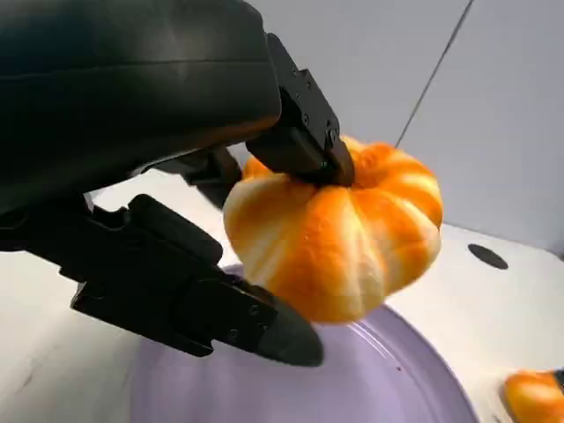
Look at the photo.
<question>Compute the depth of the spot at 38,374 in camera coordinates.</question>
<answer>Roughly 17.6 centimeters.</answer>
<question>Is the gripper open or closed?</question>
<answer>The gripper is partly open, with its fingers closed around an object.</answer>
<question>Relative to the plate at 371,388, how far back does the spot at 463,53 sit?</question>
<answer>Roughly 14.3 centimeters.</answer>
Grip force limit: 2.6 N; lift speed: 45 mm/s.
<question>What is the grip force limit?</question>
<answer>2.6 N</answer>
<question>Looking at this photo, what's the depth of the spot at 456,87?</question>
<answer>38.1 centimeters or so.</answer>
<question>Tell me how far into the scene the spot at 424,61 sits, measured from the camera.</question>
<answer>Looks like 36.6 centimeters.</answer>
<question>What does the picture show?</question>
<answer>A black robotic gripper holds a puffy orange and cream object, like a bread roll or small pumpkin, above a light purple plate on a white table.</answer>
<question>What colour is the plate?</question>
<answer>Light purple</answer>
